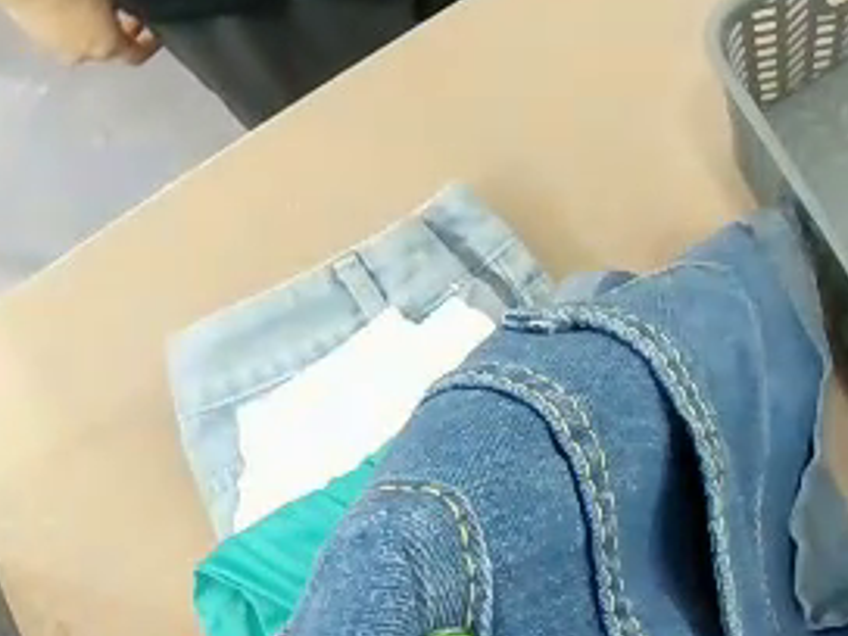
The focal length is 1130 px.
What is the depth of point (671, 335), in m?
0.230
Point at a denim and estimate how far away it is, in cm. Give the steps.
Location: (453, 250)
Edge pixels: (186, 446), (497, 216)
Size in the image = √((497 − 186)² + (446 − 216)²) = 387 px
Actual size ≈ 18.7 cm
Distance = focal length × actual size ÷ size in the image = 1130 × 18.7 ÷ 387 = 54.6 cm
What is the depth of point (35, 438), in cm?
61.5
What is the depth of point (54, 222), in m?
1.705
